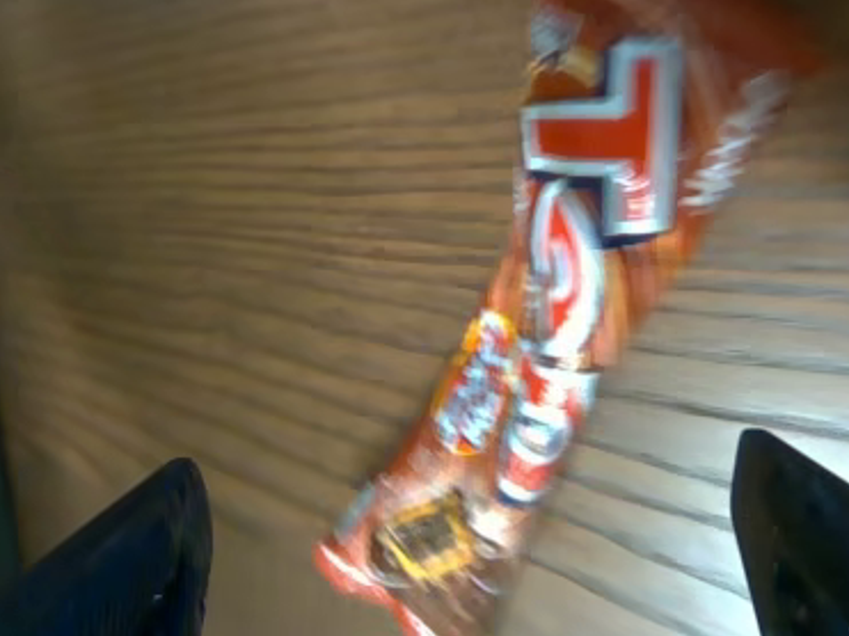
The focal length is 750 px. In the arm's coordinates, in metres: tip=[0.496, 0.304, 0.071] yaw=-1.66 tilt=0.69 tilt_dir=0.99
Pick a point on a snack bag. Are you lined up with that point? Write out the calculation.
Snack bag: pixel (669, 58)
Spot straight below the gripper: (663, 370)
Gap right in the image ≈ 0.011 m
Gap up in the image ≈ 0.060 m
Image right, in the arm's axes = (cos(yaw), sin(yaw)) = (cos(-1.66), sin(-1.66)) = (-0.089, -0.996)
Image up, in the arm's axes = (-sin(yaw), cos(yaw)) = (0.996, -0.089)
Move = gap right · image right + gap up · image up = 0.011 · (-0.089, -0.996) + 0.060 · (0.996, -0.089) = (0.059, -0.016) m
Target = tip + move = (0.496, 0.304) + (0.059, -0.016) = (0.555, 0.288) m
Length of the move = √(0.059² + (-0.016)²) = 0.061 m
Lined up (within 0.02 m)? 0.061 ≥ 0.02, so no
